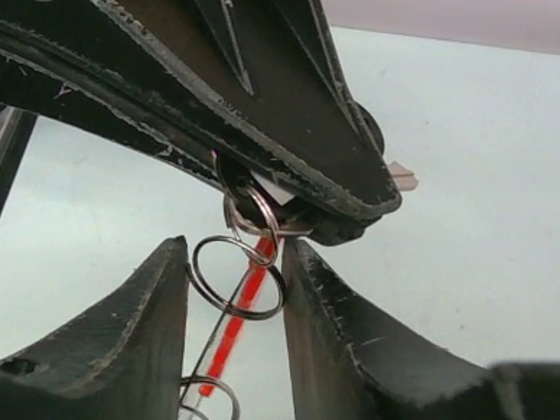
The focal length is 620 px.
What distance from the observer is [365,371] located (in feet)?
0.238

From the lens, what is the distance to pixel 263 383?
423 mm

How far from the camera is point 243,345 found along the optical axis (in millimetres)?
437

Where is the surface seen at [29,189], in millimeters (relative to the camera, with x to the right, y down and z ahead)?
(-204, -16, 491)

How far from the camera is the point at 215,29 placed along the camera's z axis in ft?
0.412

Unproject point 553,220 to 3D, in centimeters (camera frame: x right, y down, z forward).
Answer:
(23.7, 0.8, 55.8)

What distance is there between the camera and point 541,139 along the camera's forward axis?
0.624 m

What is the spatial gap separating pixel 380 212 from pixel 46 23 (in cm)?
7.4

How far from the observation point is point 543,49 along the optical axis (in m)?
0.799

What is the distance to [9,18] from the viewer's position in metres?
0.108

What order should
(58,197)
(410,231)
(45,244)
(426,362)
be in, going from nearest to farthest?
(426,362)
(45,244)
(58,197)
(410,231)

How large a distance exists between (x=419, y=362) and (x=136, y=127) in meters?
0.075

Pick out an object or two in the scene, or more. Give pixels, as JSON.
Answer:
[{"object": "ring chain", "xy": [266, 313]}]

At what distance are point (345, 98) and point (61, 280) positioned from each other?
36.4cm

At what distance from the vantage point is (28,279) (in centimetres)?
44.2

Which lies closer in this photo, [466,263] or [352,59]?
[466,263]

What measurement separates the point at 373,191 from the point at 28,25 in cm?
7.3

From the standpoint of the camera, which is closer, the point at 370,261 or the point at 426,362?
the point at 426,362
